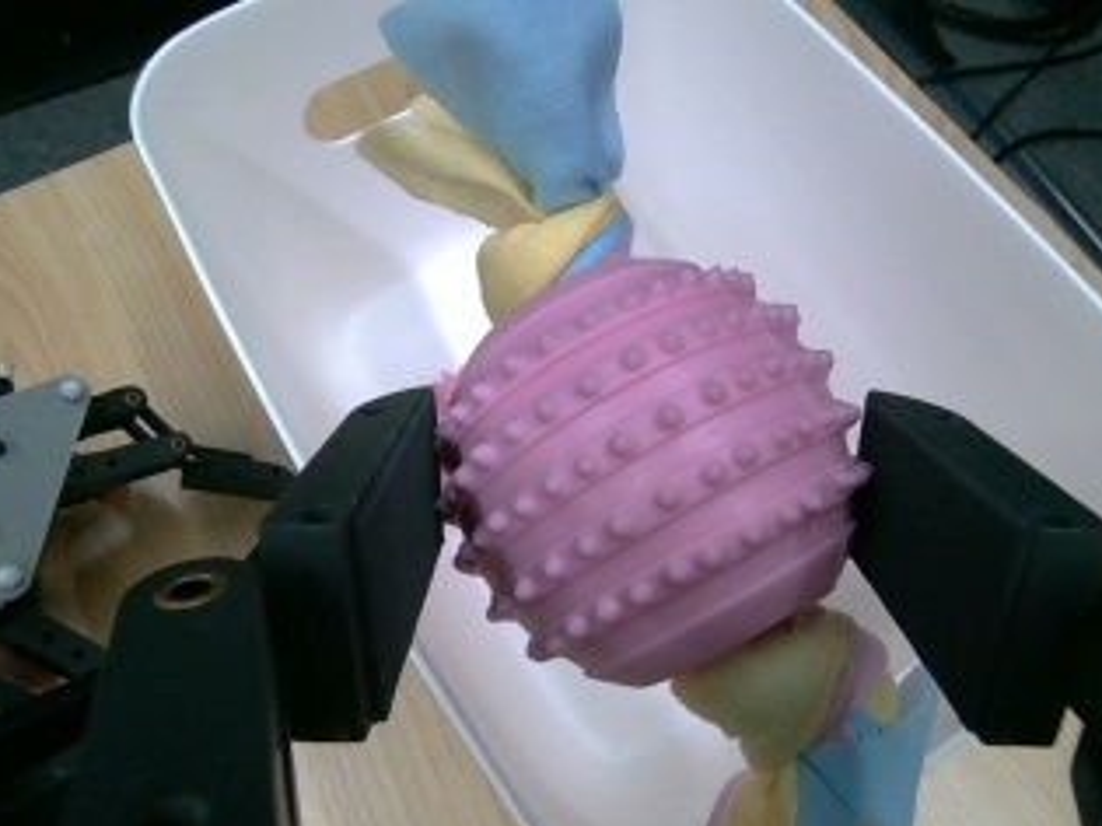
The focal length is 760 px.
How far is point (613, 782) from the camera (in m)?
0.269
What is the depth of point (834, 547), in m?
0.089
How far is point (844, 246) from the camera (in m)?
0.252
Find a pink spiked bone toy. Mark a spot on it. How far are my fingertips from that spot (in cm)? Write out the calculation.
Where the fingertips would meet: pixel (646, 464), depth ≈ 11.2 cm
Pink spiked bone toy: pixel (655, 474), depth ≈ 8.3 cm
Ahead = object depth − fingertip depth = 8.3 − 11.2 = -2.9 cm
Right of the fingertips ≈ -0.1 cm
Down from the fingertips ≈ -0.1 cm
Total distance = √(ahead² + right² + down²) = √((-2.9)² + (-0.1)² + (-0.1)²) = 2.9 cm
